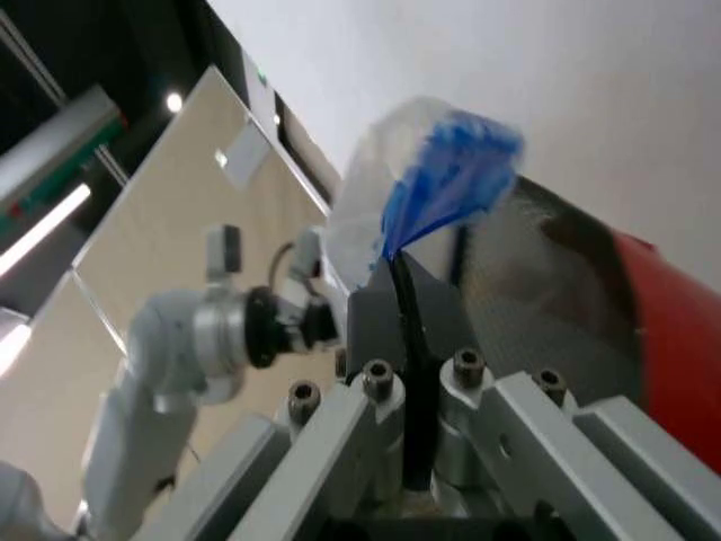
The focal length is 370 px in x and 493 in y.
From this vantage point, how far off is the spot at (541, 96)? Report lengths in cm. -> 47.1 centimetres
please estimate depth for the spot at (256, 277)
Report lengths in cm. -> 225.1 centimetres
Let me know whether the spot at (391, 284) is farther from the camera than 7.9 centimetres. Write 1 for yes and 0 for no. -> 1
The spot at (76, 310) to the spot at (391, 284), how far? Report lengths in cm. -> 268.2 centimetres
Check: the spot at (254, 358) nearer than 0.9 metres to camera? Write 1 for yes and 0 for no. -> 1
